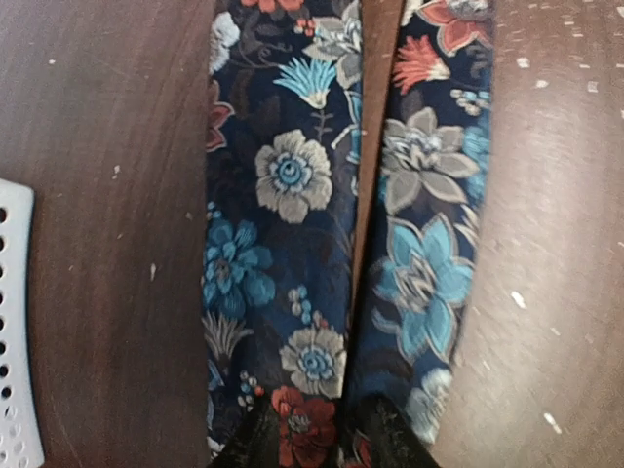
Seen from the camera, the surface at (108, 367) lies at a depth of 123 millimeters.
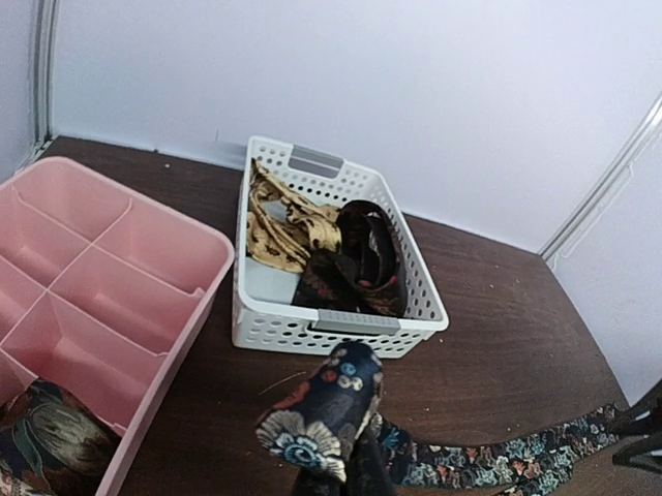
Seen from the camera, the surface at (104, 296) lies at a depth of 279 millimeters.
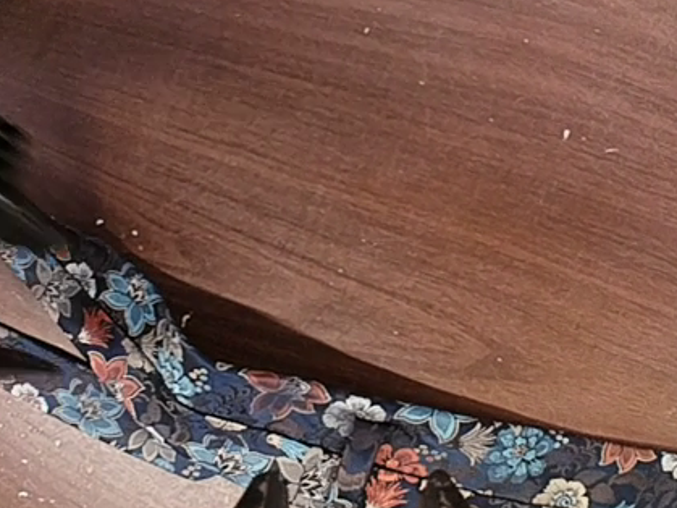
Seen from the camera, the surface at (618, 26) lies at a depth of 233 millimeters.
